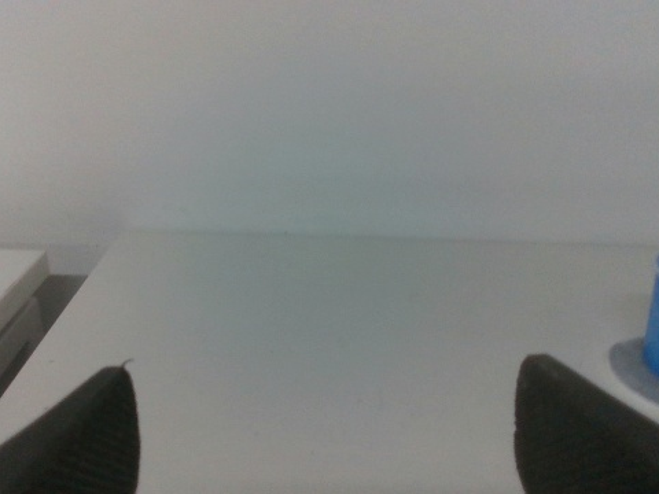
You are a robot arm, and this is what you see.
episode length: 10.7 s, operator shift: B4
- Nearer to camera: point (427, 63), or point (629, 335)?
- point (629, 335)
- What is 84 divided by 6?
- 14
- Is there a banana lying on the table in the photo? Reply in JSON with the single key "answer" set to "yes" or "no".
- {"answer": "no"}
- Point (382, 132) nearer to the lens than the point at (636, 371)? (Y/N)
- N
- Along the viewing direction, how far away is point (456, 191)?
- 627 millimetres
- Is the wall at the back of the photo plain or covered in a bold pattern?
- plain
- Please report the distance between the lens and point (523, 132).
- 600 millimetres
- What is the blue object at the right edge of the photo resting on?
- the pale tabletop
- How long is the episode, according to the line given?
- 10.7 s
